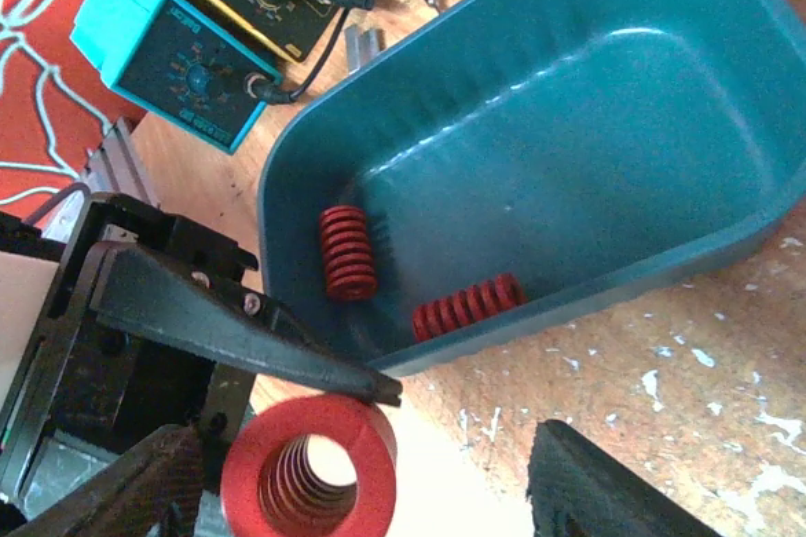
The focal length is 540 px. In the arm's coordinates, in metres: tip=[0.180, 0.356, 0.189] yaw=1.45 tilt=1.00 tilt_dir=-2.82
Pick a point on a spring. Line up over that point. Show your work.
Spring: pixel (311, 486)
Going straight down, the gripper lands at: (366, 447)
Error right in the picture: about -0.018 m
Error up in the picture: about -0.007 m
Picture right, in the arm's axes = (cos(yaw), sin(yaw)) = (cos(1.45), sin(1.45)) = (0.121, 0.993)
Picture up, in the arm's axes = (-sin(yaw), cos(yaw)) = (-0.993, 0.121)
Move = error right * picture right + error up * picture up = -0.018 * (0.121, 0.993) + (-0.007) * (-0.993, 0.121) = (0.005, -0.019) m
New position = tip + move = (0.180, 0.356) + (0.005, -0.019) = (0.185, 0.337) m
Distance to move = sqrt(0.005^2 + (-0.019)^2) = 0.01965 m
Lined up already (within 0.02 m)? 0.01965 < 0.02, so yes
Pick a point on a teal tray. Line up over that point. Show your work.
Teal tray: pixel (641, 142)
Going straight down, the gripper lands at: (366, 447)
Error right in the picture: about 0.045 m
Error up in the picture: about 0.145 m
Picture right, in the arm's axes = (cos(yaw), sin(yaw)) = (cos(1.45), sin(1.45)) = (0.121, 0.993)
Picture up, in the arm's axes = (-sin(yaw), cos(yaw)) = (-0.993, 0.121)
Move = error right * picture right + error up * picture up = 0.045 * (0.121, 0.993) + 0.145 * (-0.993, 0.121) = (-0.139, 0.062) m
New position = tip + move = (0.180, 0.356) + (-0.139, 0.062) = (0.041, 0.418) m
Distance to move = sqrt((-0.139)^2 + 0.062^2) = 0.152 m
Lined up already (within 0.02 m)? 0.152 >= 0.02, so no
